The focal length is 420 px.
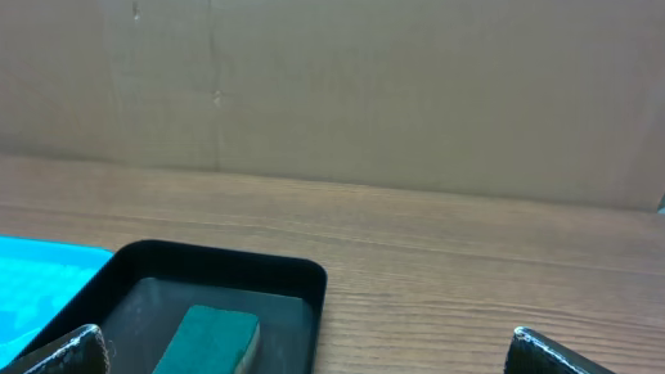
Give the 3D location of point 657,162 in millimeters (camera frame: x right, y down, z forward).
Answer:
(430, -32, 580)

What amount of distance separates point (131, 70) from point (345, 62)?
0.293m

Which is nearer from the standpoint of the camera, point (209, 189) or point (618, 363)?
point (618, 363)

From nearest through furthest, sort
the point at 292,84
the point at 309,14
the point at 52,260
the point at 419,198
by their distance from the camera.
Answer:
the point at 52,260
the point at 309,14
the point at 292,84
the point at 419,198

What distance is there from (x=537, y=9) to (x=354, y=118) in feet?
0.812

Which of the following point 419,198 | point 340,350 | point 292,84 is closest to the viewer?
point 340,350

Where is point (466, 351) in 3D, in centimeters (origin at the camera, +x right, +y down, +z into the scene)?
(10.9, 13.5, 34.5)

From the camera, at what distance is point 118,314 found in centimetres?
33.8

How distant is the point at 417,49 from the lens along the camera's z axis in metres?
0.531

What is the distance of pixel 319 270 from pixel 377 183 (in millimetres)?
279

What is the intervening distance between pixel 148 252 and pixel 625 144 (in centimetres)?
59.8

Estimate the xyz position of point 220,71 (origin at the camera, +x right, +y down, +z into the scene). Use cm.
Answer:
(-15.1, -15.6, 55.5)

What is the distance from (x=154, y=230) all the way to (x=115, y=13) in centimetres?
29.6

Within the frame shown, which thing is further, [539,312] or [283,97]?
[283,97]

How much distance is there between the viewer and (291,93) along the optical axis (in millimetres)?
563

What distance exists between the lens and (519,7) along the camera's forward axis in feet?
1.655

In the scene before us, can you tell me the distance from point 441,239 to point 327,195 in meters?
0.168

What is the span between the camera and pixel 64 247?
15.64 inches

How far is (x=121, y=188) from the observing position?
0.553 meters

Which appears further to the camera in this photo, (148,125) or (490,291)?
(148,125)

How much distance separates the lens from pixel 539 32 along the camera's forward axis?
515 mm

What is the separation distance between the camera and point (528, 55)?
1.732ft

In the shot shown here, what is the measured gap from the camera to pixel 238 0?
1.690 ft
